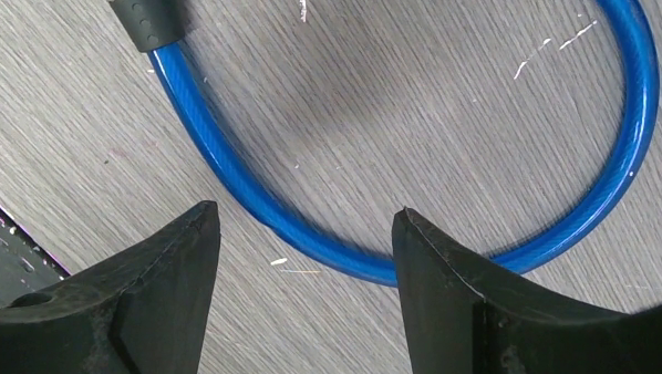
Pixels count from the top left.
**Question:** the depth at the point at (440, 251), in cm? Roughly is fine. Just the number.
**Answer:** 10

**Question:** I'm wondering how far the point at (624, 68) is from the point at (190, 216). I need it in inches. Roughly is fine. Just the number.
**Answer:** 7

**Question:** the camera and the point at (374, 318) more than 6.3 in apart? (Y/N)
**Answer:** Y

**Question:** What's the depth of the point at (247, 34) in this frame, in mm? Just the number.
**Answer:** 195

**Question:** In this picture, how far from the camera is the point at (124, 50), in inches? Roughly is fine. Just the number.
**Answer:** 8

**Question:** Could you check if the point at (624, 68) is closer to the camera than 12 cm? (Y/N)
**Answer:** N

